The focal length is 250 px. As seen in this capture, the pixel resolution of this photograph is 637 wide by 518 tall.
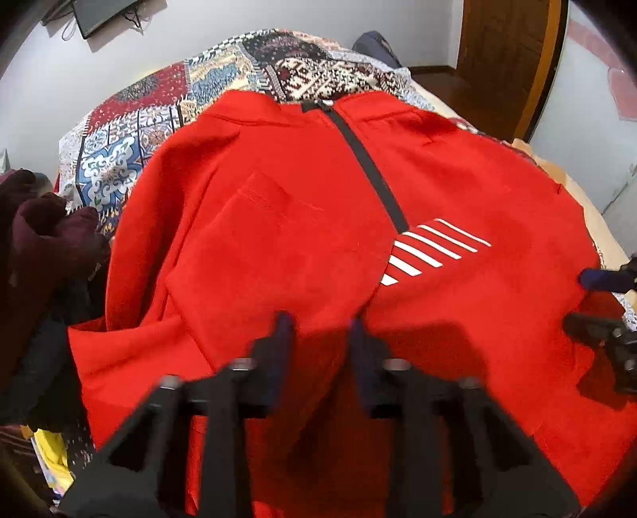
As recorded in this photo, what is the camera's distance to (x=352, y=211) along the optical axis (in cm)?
15.7

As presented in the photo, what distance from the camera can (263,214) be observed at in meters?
0.153

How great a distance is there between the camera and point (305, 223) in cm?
15.3

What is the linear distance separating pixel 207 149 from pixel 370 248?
157 mm

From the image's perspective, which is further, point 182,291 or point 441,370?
point 182,291

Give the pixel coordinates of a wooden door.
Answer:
(506, 52)

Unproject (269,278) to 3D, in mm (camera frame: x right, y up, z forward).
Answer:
(-27, -12, 132)

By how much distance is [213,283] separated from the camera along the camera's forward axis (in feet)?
0.420

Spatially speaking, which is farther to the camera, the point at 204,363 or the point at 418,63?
the point at 418,63

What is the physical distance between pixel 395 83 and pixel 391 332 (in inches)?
16.67

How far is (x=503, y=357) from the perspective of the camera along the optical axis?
3.83 inches

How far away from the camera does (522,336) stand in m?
0.101

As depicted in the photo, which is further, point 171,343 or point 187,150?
point 187,150

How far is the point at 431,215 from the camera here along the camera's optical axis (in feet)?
0.512

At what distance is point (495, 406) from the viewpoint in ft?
0.160

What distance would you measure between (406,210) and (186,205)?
167mm

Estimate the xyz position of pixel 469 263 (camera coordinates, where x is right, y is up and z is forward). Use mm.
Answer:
(87, -4, 123)

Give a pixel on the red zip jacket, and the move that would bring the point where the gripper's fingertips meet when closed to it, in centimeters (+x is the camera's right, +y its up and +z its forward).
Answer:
[303, 239], offset (-0.9, 4.5, 1.6)

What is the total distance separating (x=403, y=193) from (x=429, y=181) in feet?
0.095
